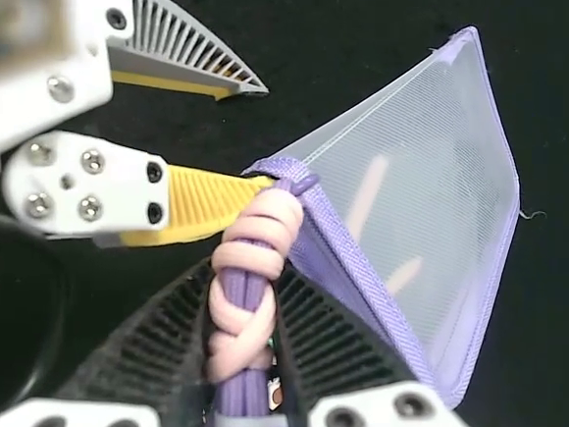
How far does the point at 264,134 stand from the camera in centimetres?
27.3

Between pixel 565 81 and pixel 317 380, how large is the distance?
33.8 cm

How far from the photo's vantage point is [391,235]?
278 millimetres

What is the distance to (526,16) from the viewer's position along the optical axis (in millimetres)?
325

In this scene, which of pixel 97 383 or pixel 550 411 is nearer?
pixel 97 383

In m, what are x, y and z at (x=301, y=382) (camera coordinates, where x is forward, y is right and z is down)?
(0.086, 0.003, 0.033)

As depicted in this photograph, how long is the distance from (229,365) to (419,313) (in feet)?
0.66

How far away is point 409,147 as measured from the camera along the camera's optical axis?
11.38 inches

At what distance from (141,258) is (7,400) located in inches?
3.72

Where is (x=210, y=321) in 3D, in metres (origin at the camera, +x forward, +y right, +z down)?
(0.110, -0.018, 0.027)

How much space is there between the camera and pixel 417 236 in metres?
0.28

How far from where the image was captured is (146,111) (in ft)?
0.85

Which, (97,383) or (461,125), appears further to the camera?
(461,125)

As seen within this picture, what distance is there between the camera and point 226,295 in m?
0.11

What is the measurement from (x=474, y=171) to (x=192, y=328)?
0.26 meters

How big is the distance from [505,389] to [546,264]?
3.47 inches

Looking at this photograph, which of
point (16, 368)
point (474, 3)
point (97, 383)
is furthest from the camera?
point (474, 3)

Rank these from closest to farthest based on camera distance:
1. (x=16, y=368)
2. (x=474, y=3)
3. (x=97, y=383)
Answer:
(x=97, y=383), (x=16, y=368), (x=474, y=3)

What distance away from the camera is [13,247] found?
9.35 inches

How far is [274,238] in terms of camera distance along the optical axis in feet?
0.36

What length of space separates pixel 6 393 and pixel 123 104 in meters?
0.16

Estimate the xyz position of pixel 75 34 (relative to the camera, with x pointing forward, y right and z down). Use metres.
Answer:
(0.103, -0.048, -0.041)
